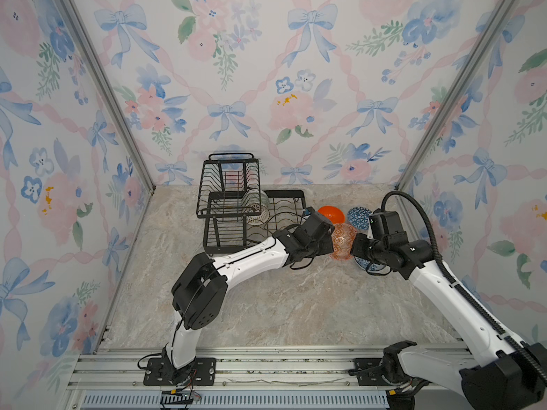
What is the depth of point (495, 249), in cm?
76.1
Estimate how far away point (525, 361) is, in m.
0.381
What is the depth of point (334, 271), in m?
0.962
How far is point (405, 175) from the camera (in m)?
1.179
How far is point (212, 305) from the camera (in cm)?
47.6
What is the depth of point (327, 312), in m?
0.869
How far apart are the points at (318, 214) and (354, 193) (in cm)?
60.7
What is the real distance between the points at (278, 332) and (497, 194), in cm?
76.5
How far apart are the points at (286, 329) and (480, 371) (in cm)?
51.4
